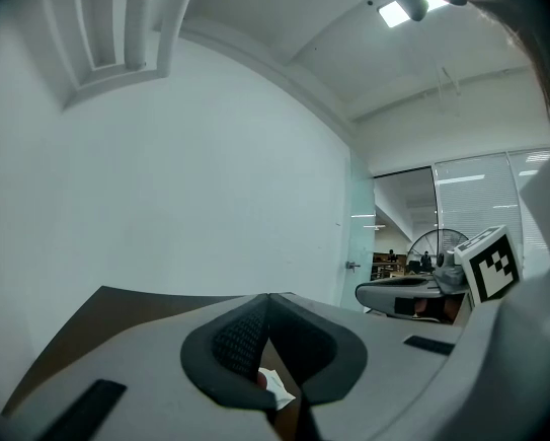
Of the spot at x=359, y=127 and the spot at x=162, y=233, the one farther from the camera is the spot at x=359, y=127.
The distance between the lens and the spot at x=234, y=147 is 92.8 cm.
Measured from the camera, the spot at x=385, y=245 is 518.1 cm away.
From the camera, the spot at x=393, y=239 is more distant than the spot at x=268, y=119 by 409.6 cm.
The spot at x=162, y=233 and the spot at x=393, y=239 sit about 697.2 cm from each other.
